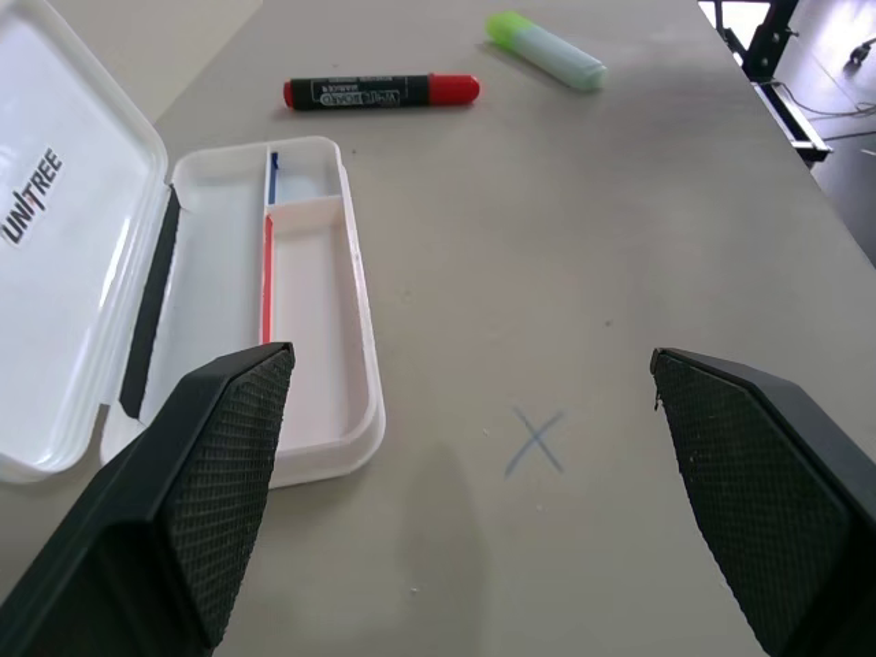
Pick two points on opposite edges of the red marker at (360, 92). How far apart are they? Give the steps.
Real size ≈ 12.8 cm
Edge pixels: (284, 95), (479, 88)
Apparent size = √((479 − 284)² + (95 − 88)²) = 195 px
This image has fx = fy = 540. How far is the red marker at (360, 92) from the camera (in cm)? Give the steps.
Distance from the camera = focal length × real size ÷ apparent size = 540 × 12.8 ÷ 195 = 35.4 cm
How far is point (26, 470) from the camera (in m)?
0.168
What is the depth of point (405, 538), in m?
0.183
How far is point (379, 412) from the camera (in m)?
0.196
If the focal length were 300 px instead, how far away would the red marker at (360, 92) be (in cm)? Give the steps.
Distance from the camera = focal length × real size ÷ apparent size = 300 × 12.8 ÷ 195 = 19.7 cm
